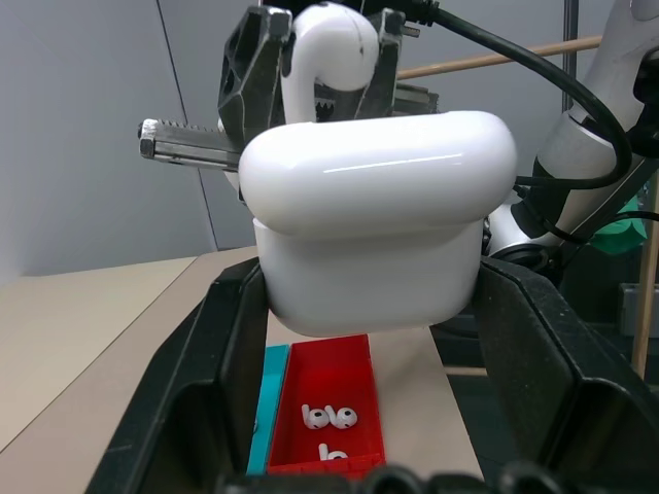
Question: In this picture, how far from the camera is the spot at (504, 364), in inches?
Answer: The camera is separated from the spot at (504, 364) by 3 inches.

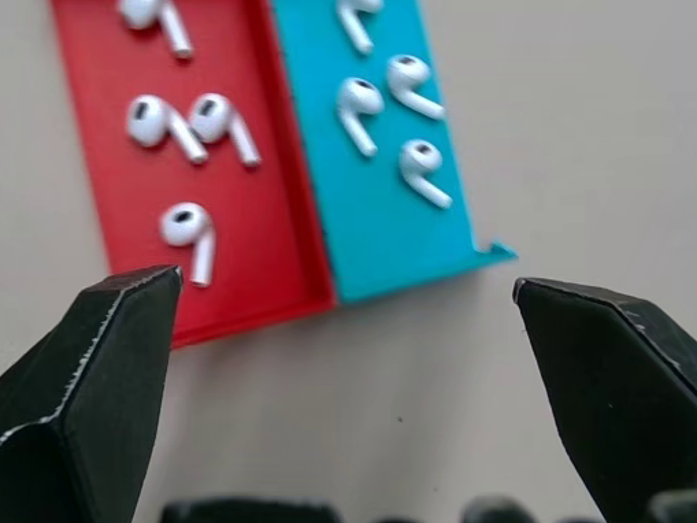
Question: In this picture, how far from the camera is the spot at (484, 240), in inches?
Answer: The camera is separated from the spot at (484, 240) by 9 inches.

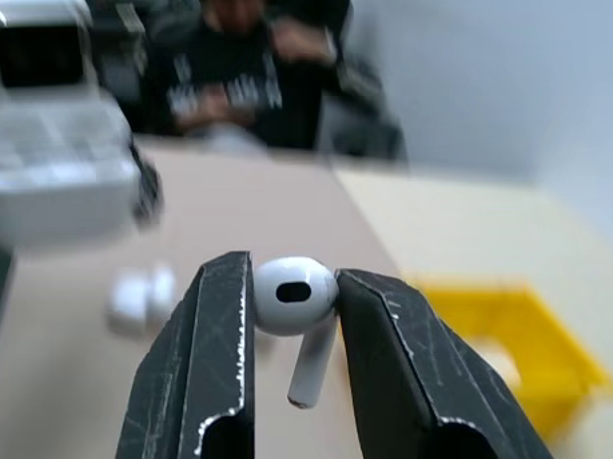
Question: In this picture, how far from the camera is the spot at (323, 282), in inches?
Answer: The camera is separated from the spot at (323, 282) by 4 inches.

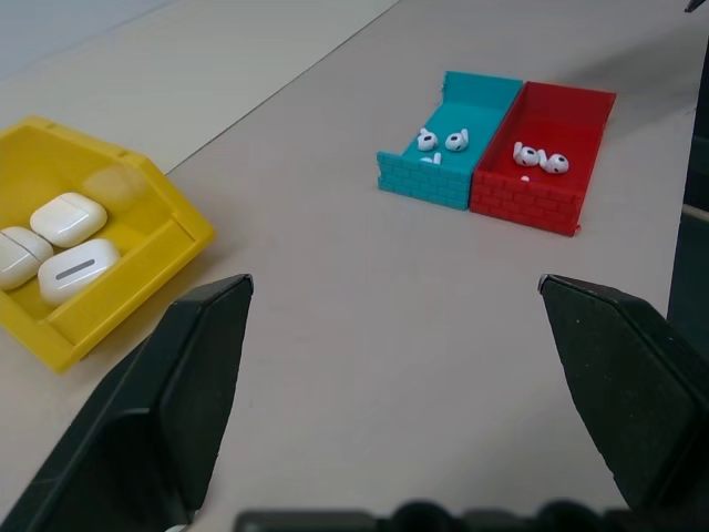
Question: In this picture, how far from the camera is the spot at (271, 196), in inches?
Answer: The camera is separated from the spot at (271, 196) by 13 inches.

